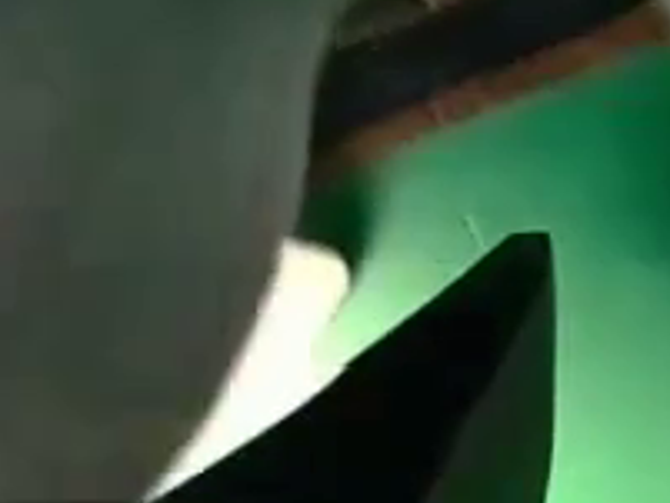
Compute the depth of point (331, 251) in camera coordinates.
1) 519 mm
2) 1000 mm
3) 140 mm
4) 269 mm
Answer:
3) 140 mm
Estimate the camera's range to point (521, 1).
1) 532 mm
2) 116 mm
3) 1142 mm
4) 248 mm
Answer:
2) 116 mm
From where this photo was taken, how far away is point (445, 98)?
1) 51 mm
2) 124 mm
3) 193 mm
4) 80 mm
Answer:
2) 124 mm
